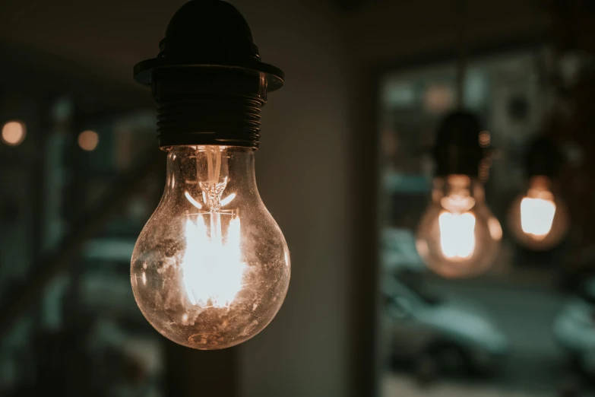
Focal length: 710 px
Pick the larger object: the glowing filament located at 212,262 or the blurred hanging light bulb located at 459,206.

the blurred hanging light bulb

Which is at less depth: the black lamp holder located at 458,145 or the clear glass bulb located at 210,252?

the clear glass bulb

Compared to 17 millimetres, is the black lamp holder located at 458,145 wider?

yes

